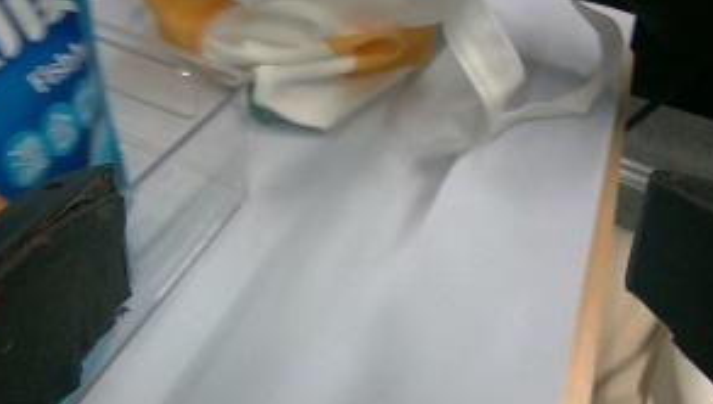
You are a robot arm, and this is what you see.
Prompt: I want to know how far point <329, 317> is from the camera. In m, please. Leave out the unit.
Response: 0.251

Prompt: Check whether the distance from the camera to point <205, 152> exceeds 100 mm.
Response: Yes.

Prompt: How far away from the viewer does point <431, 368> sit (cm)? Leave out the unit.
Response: 24.1

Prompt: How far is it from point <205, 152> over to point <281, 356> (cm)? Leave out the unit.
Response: 9.7

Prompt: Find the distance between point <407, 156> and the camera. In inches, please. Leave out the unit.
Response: 13.1

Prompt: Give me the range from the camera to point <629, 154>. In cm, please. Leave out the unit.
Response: 133.1

